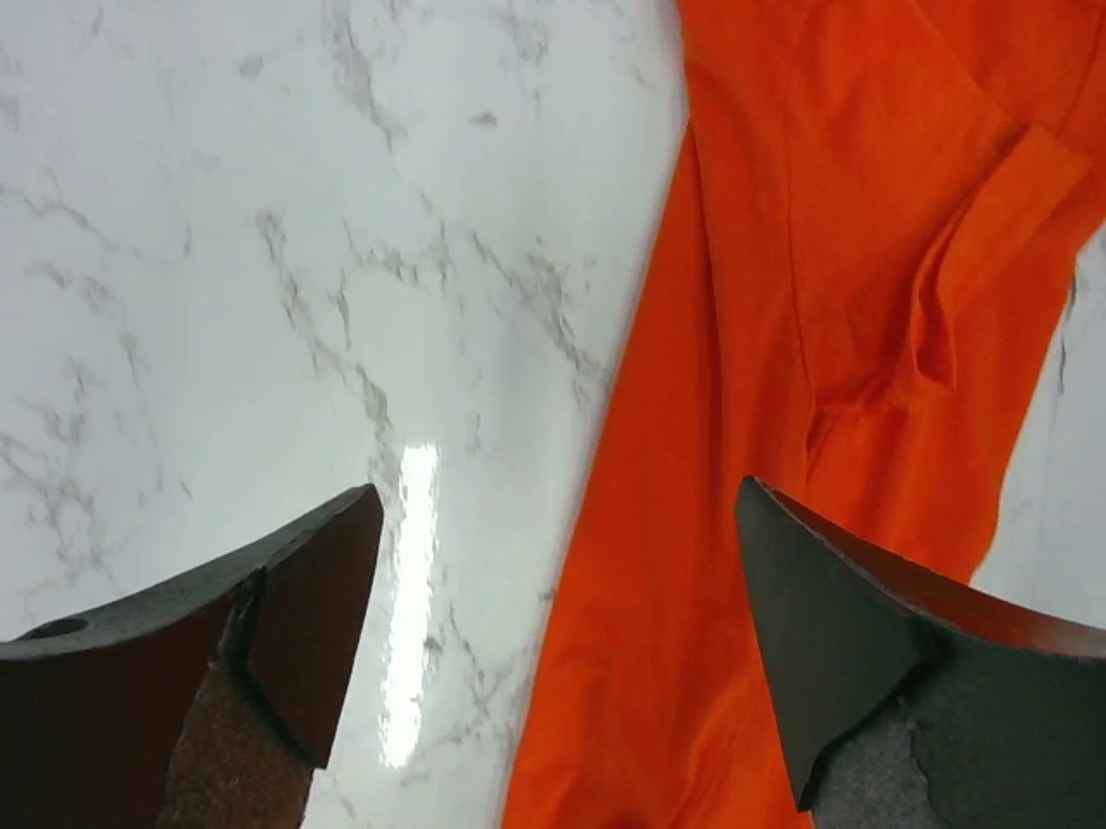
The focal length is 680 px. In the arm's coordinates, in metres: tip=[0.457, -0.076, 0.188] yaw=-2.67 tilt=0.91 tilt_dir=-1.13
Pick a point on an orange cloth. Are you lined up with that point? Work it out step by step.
Orange cloth: at (885, 199)
Where the gripper would land if lowered vertically: (543, 466)
Gap right in the picture ≈ 0.158 m
Gap up in the picture ≈ 0.124 m
Picture right, in the arm's axes = (cos(yaw), sin(yaw)) = (cos(-2.67), sin(-2.67)) = (-0.891, -0.454)
Picture up, in the arm's axes = (-sin(yaw), cos(yaw)) = (0.454, -0.891)
Move = gap right × picture right + gap up × picture up = 0.158 × (-0.891, -0.454) + 0.124 × (0.454, -0.891) = (-0.084, -0.182) m
Target = tip + move = (0.457, -0.076) + (-0.084, -0.182) = (0.373, -0.258) m
Length of the move = √((-0.084)² + (-0.182)²) = 0.200 m
Lined up (within 0.02 m)? 0.200 ≥ 0.02, so no
